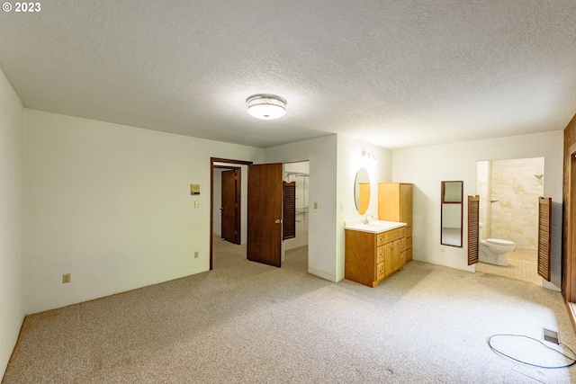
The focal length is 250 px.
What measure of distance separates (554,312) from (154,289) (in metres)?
5.08

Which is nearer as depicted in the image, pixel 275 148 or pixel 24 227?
pixel 24 227

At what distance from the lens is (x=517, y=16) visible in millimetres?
1254

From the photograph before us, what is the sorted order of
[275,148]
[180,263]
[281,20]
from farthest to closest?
[275,148], [180,263], [281,20]

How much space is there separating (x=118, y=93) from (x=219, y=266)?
326cm

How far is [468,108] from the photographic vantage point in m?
2.65

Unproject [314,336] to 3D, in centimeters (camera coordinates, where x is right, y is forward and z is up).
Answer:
(26, 244, -142)

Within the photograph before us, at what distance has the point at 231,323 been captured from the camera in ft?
8.76

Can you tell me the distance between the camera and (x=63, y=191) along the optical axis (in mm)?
3002

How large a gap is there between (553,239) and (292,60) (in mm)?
4454

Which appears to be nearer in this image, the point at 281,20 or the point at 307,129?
the point at 281,20

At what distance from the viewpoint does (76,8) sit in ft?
4.01

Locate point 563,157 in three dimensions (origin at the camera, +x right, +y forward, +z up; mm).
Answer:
(3889, 3516, 482)

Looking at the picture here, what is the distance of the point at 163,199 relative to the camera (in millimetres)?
3857

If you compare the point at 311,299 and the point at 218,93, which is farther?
the point at 311,299

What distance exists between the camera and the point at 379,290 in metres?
3.54

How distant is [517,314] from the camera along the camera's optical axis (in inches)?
114

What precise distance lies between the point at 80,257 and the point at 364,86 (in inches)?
150

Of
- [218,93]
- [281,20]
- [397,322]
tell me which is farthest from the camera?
[397,322]

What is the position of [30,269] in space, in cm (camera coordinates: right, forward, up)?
(-290, 280, -87)

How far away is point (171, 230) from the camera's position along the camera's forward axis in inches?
155

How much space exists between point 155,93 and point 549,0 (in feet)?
8.83

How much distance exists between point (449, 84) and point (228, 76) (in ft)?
5.96
